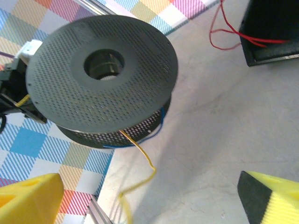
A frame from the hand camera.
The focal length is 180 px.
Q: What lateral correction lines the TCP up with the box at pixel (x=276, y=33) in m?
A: right 0.237
